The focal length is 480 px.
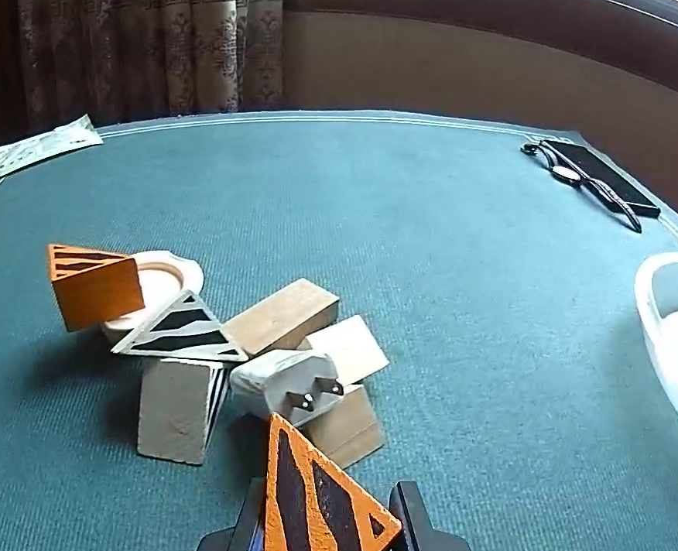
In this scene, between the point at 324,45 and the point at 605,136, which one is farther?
the point at 324,45

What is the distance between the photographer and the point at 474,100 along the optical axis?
0.789 metres

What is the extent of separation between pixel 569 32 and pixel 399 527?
2.694ft

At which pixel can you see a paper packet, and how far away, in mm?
(40,150), 457 mm

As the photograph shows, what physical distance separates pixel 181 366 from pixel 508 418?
14.6 centimetres

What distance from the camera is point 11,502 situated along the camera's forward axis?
14.6 centimetres

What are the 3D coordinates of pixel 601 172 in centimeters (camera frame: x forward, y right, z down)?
(47.6, 29.4, -12.9)

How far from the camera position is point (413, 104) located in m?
0.845

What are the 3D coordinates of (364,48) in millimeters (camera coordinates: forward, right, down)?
(834, 48, -435)

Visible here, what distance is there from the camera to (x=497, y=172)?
17.73 inches

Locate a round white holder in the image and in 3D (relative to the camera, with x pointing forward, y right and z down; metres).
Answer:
[168, 274], at (0.245, -0.091, -0.003)

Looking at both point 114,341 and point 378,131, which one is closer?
point 114,341

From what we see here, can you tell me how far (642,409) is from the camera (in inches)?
8.27

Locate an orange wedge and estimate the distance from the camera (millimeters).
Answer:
(94, 285), 195 millimeters

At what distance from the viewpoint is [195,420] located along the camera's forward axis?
176 mm

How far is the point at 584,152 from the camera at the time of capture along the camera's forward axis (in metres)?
0.535

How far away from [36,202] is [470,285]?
1.200ft

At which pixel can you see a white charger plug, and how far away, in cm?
(284, 382), 16.3 cm

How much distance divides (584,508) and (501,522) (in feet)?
0.135

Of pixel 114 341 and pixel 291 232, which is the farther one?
pixel 291 232

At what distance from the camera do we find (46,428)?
0.179 meters

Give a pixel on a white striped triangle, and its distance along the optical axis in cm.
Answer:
(179, 336), 18.5 cm
